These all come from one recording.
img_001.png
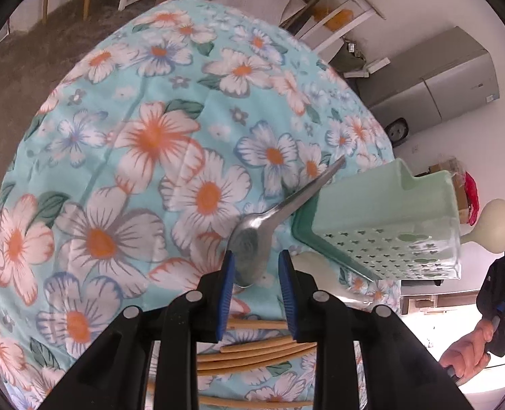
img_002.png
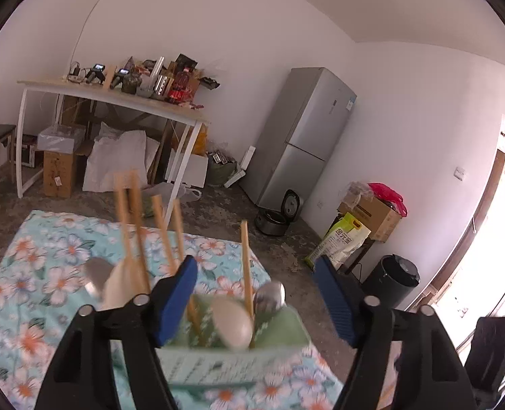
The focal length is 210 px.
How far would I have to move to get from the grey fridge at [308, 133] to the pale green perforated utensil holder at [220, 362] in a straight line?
About 79.6 inches.
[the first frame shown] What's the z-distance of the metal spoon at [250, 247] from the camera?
Approximately 5.5 inches.
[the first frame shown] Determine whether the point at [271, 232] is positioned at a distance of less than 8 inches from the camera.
Yes
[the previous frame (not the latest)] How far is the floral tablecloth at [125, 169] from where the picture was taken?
It's about 4.2 inches away.
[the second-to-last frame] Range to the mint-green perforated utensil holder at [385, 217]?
Maybe 4.6 inches.
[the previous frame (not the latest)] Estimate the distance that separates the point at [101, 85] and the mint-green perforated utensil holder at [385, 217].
Just about 9.1 inches.
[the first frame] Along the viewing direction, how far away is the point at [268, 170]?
6.3 inches, roughly.
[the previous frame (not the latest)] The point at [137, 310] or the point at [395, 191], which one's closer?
The point at [137, 310], it seems.
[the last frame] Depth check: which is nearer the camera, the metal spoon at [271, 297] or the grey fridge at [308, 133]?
Going with the metal spoon.
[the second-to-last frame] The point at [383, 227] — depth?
Looks like 5.0 inches.
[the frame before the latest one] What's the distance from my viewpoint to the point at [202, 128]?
Its depth is about 5.4 inches.
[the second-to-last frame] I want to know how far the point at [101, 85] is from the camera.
Approximately 4.3 inches.
